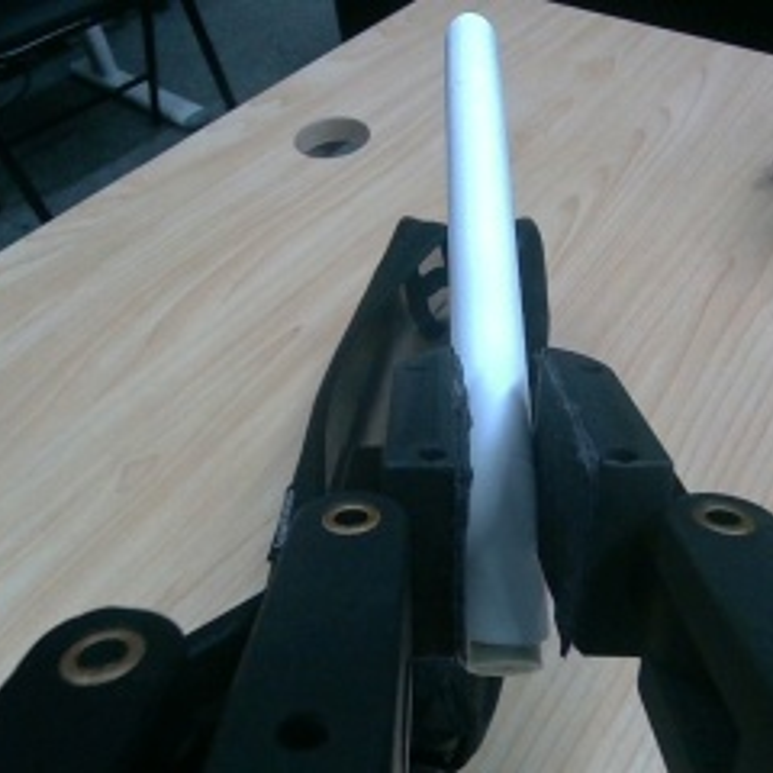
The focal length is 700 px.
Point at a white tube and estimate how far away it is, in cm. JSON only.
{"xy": [504, 584], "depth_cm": 9.1}
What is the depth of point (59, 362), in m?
0.344
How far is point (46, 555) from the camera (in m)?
0.276
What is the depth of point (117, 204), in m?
0.427
